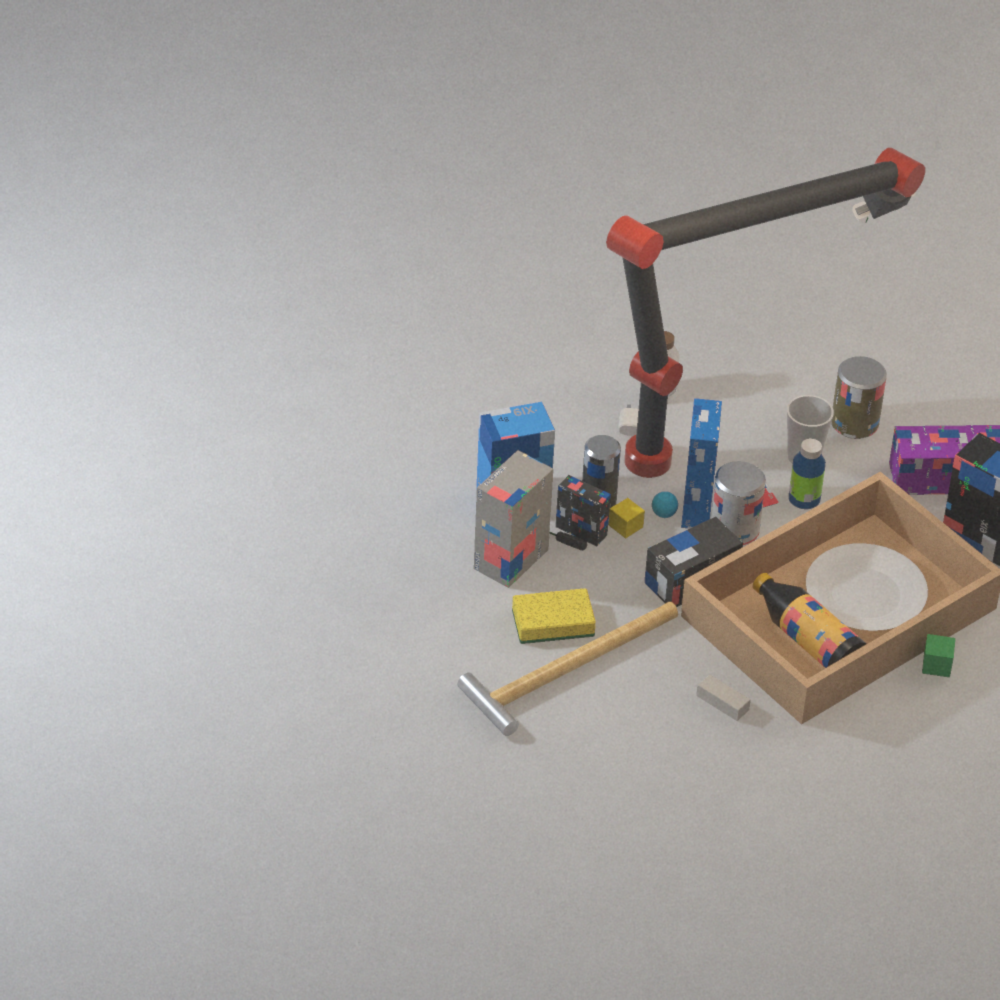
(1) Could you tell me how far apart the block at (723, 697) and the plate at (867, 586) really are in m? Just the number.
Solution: 0.33
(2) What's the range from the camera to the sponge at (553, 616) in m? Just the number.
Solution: 4.66
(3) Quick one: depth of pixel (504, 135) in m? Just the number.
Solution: 5.51
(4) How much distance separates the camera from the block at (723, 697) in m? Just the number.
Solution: 4.57
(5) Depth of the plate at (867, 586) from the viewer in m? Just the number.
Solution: 4.75
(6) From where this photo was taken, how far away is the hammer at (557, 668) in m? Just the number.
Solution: 4.59
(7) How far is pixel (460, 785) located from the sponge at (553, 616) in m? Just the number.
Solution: 0.32
